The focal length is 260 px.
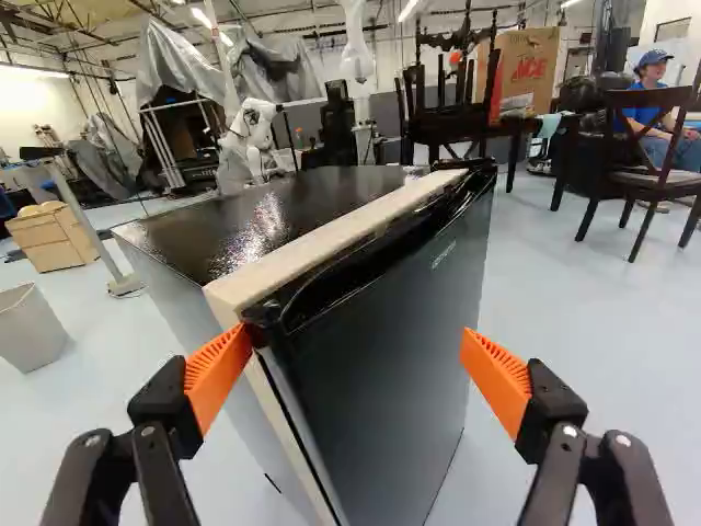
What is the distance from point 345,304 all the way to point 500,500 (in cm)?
78.4

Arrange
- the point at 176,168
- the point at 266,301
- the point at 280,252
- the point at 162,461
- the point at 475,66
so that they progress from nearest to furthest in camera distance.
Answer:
1. the point at 162,461
2. the point at 266,301
3. the point at 280,252
4. the point at 475,66
5. the point at 176,168

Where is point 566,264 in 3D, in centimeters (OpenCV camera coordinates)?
(122.7, -6.1, 155.0)

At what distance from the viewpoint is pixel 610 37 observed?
2.74m

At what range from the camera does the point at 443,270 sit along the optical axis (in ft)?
1.10

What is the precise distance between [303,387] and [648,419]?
1138mm

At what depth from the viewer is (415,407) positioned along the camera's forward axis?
37.8cm

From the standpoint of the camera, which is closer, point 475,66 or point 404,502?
point 404,502

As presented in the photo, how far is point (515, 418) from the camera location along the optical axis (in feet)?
0.40

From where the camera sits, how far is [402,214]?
28.9cm

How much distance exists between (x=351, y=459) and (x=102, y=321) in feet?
6.69

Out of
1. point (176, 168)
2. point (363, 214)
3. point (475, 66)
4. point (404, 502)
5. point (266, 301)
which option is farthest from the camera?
point (176, 168)

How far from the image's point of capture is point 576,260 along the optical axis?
1.58 m

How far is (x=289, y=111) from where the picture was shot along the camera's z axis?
9.662ft

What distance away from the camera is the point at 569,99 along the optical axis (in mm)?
2502

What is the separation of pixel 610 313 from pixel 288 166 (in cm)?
253.0

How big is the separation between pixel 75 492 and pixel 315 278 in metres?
0.14

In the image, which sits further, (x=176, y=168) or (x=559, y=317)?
(x=176, y=168)

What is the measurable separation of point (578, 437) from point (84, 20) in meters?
7.86

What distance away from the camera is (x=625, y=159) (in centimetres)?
154.0

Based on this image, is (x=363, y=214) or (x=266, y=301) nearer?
(x=266, y=301)

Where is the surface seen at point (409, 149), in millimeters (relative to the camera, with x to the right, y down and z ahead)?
(444, -1168, 2430)

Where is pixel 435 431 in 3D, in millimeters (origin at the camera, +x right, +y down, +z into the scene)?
(142, 301, 502)
